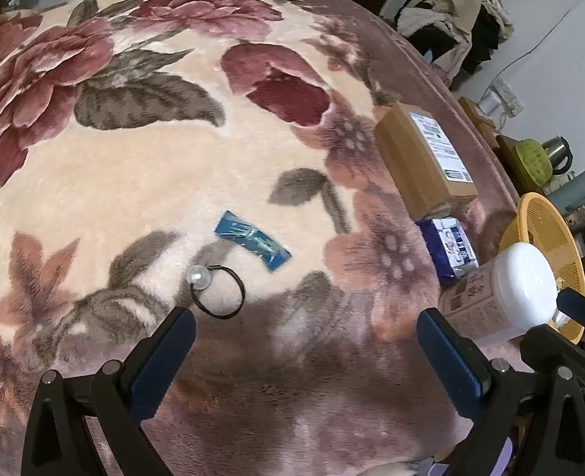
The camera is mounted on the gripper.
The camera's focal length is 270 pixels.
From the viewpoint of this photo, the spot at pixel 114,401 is 50 millimeters away.
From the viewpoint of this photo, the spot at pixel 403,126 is 345 millimeters away.
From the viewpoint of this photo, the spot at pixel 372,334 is 274 millimeters away.
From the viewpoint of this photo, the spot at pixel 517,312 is 184 millimeters away.
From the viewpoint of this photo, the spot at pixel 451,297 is 288 millimeters away.
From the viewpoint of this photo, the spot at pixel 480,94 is 1249 millimeters away.
